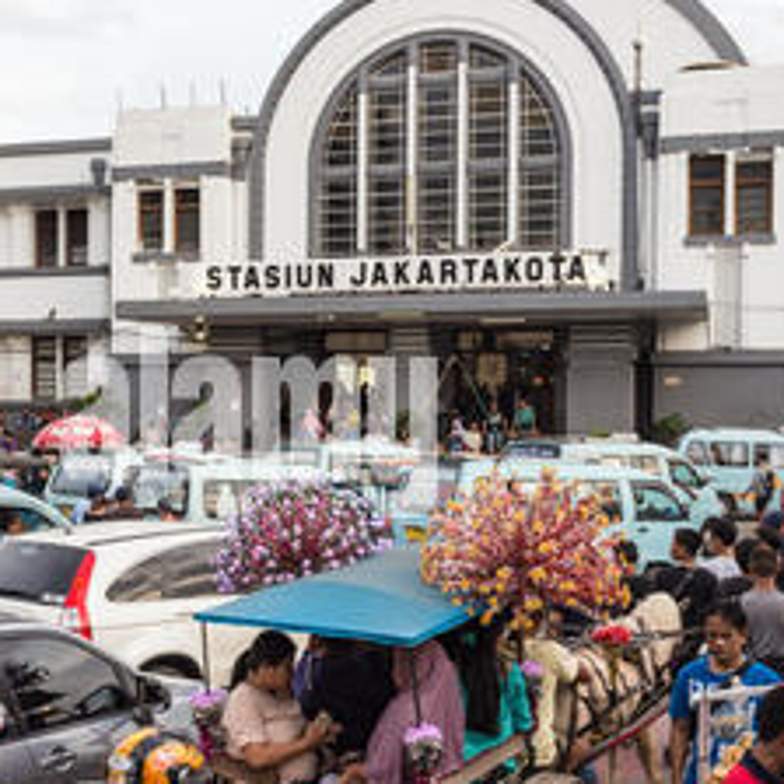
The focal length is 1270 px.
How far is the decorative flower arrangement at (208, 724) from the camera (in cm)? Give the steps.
Edges: (206, 687), (208, 755)
Real size: about 31.8 cm
Size in the image = sqrt((208 - 206)^2 + (755 - 687)^2) = 68 px
Distance = focal length * real size / size in the image = 1270 * 31.8 / 68 = 593.9 cm
